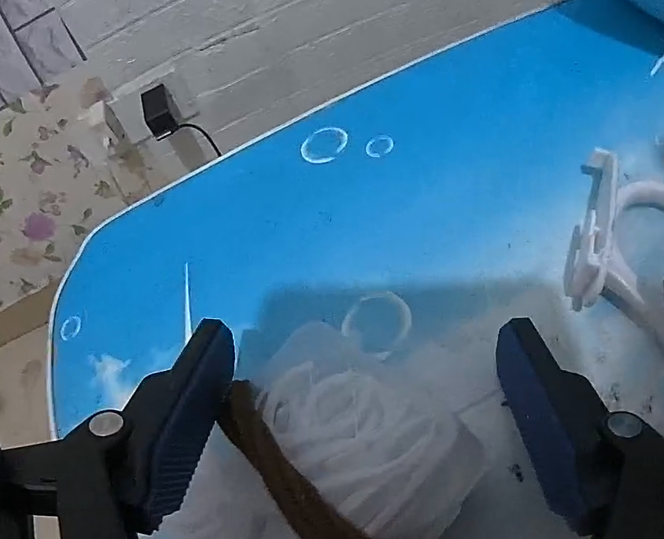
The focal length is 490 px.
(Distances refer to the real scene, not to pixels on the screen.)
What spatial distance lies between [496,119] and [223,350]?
0.381 feet

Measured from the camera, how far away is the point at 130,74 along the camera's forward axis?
0.577m

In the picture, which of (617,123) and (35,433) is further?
(35,433)

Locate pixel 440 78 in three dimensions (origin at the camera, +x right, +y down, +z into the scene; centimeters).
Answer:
(4.2, -7.3, 17.3)

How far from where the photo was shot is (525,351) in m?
0.092

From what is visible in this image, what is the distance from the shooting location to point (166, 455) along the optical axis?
78mm

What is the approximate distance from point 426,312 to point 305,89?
633 mm

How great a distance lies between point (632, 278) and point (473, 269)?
0.044 m

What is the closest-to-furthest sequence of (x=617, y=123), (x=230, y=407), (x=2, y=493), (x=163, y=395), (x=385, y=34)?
1. (x=2, y=493)
2. (x=163, y=395)
3. (x=230, y=407)
4. (x=617, y=123)
5. (x=385, y=34)

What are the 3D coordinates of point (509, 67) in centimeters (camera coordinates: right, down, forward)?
(6.9, -7.7, 16.7)

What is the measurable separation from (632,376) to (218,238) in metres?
0.131

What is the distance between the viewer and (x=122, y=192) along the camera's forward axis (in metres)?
0.726

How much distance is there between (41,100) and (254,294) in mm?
609

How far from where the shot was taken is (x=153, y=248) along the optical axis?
165 millimetres

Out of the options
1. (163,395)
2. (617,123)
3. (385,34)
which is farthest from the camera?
(385,34)

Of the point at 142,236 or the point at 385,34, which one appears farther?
the point at 385,34

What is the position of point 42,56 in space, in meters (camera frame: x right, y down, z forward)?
(-0.390, -0.264, 0.508)

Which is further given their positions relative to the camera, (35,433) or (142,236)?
(35,433)

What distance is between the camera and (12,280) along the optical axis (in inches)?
30.77

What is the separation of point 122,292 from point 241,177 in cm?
6.0

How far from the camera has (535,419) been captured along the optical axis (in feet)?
0.277

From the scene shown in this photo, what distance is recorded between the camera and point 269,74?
2.126ft

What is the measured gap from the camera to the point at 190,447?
0.089 m
